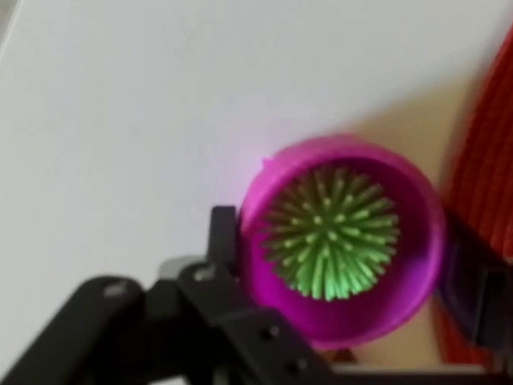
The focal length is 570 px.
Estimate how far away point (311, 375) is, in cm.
8.5
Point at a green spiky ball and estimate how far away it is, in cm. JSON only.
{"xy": [330, 241], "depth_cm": 15.9}
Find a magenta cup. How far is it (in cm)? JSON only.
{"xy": [344, 323], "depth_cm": 16.1}
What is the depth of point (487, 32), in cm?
15.7
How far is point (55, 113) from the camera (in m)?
0.166
